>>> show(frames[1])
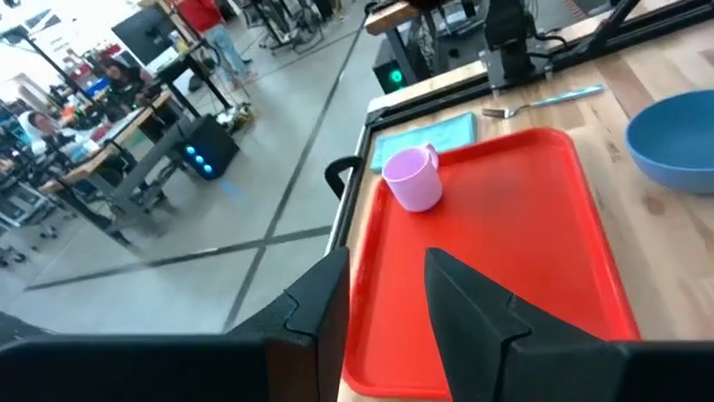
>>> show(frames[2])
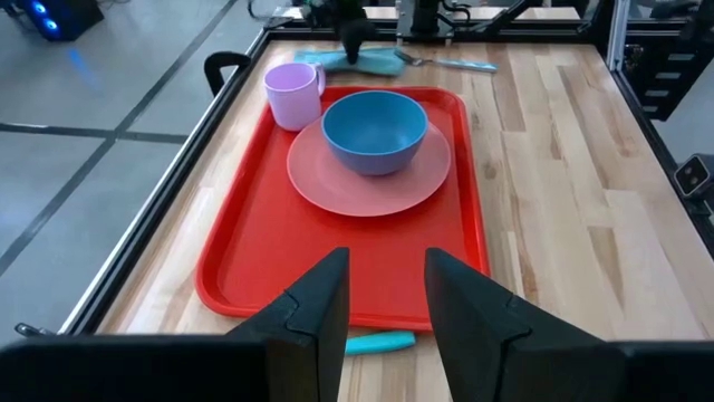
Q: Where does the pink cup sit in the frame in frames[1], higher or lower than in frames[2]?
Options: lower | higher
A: lower
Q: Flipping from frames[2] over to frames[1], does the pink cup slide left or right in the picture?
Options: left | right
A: right
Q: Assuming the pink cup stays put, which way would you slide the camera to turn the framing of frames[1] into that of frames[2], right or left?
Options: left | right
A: right
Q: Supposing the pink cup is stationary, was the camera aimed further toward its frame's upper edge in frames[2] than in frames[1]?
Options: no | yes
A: no
